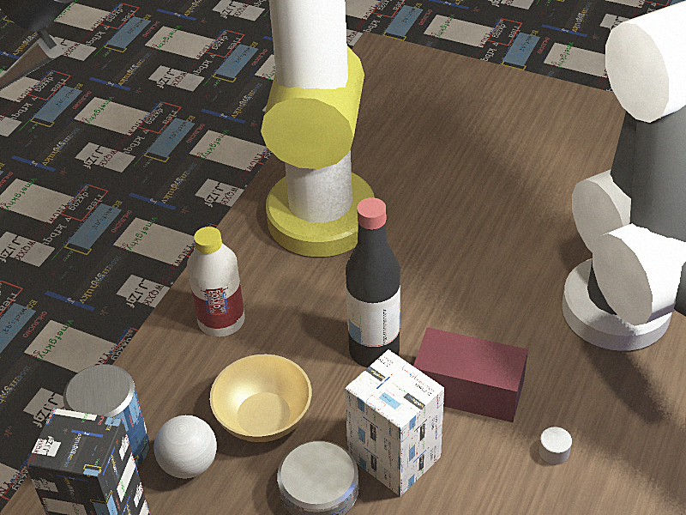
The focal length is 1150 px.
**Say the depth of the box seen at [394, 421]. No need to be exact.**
around 1.1 m

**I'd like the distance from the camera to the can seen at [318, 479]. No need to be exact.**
around 1.2 m

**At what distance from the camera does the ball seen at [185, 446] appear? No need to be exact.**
around 1.2 m

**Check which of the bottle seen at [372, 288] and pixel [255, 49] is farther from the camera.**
pixel [255, 49]

